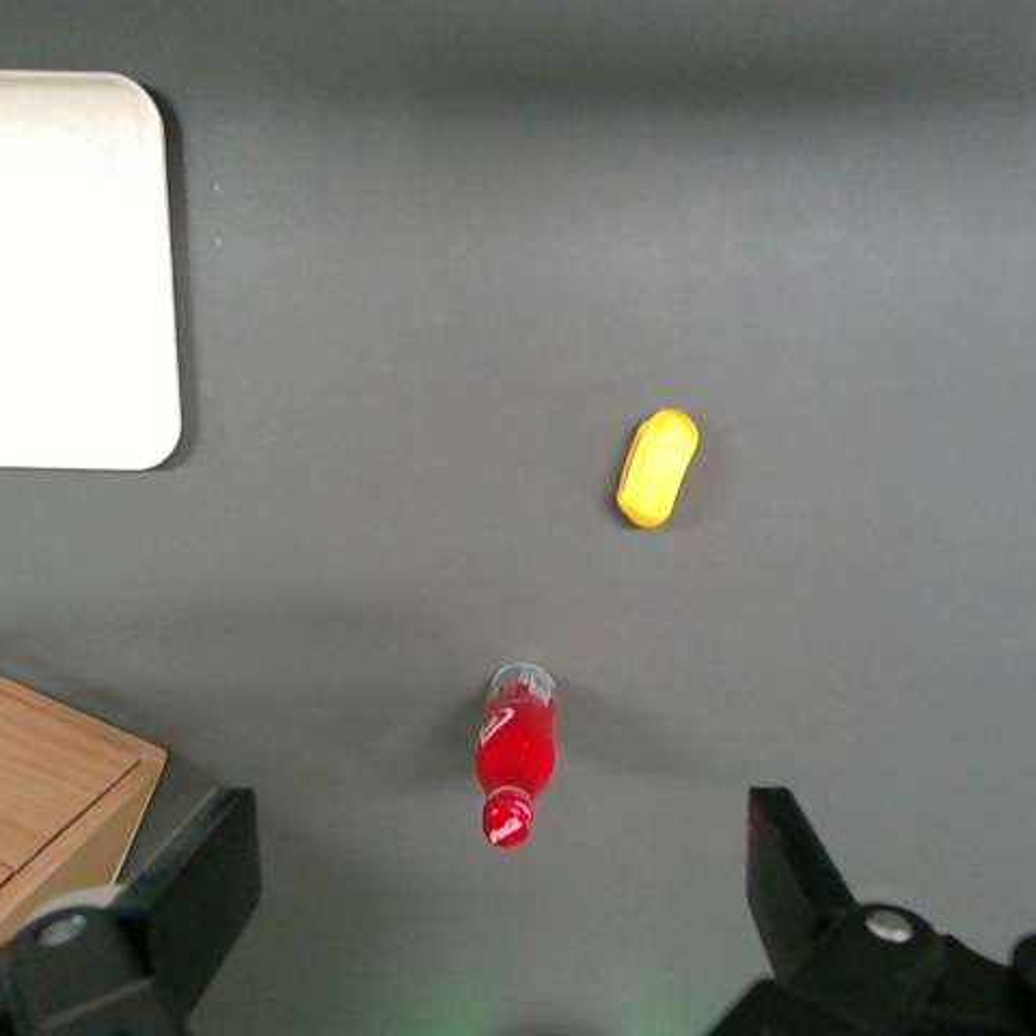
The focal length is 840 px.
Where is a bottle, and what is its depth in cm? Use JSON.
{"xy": [514, 760], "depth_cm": 50.6}
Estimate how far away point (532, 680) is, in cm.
61.9
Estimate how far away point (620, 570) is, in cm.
62.8
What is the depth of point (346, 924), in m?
0.683
